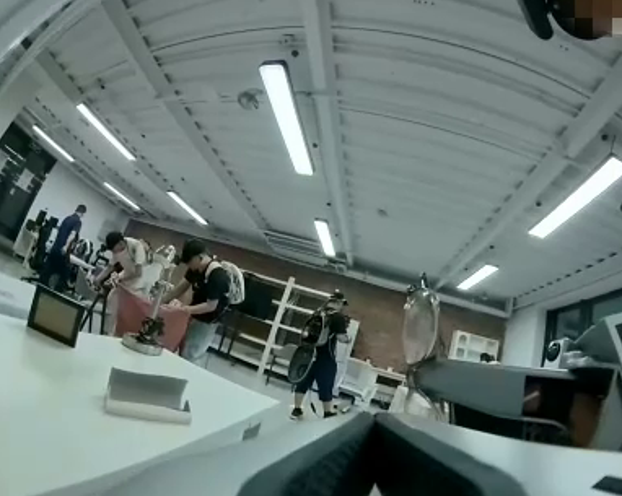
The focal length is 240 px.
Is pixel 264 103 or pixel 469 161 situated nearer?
pixel 469 161

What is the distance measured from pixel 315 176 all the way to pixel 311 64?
167.7 centimetres

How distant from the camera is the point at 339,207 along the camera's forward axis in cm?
330.7

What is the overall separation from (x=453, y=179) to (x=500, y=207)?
2.196 feet

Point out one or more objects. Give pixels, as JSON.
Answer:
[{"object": "case", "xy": [148, 397]}]

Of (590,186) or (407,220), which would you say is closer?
(590,186)

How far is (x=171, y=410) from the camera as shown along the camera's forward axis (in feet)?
1.30

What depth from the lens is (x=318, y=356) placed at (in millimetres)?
2367

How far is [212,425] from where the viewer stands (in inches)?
17.13

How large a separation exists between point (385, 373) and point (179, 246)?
5.41 metres

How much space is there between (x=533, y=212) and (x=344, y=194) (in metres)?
2.27

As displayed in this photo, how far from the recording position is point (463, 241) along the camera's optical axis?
10.224 ft

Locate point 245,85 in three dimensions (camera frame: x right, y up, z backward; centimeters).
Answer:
(-68.7, 157.2, -226.2)

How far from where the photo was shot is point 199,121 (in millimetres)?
2976

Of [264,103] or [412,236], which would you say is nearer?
[264,103]

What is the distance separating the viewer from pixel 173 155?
387.9 centimetres

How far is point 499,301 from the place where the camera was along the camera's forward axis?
12.965 feet

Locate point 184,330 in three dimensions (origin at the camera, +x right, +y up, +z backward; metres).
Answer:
(-1.147, -0.696, -2.079)
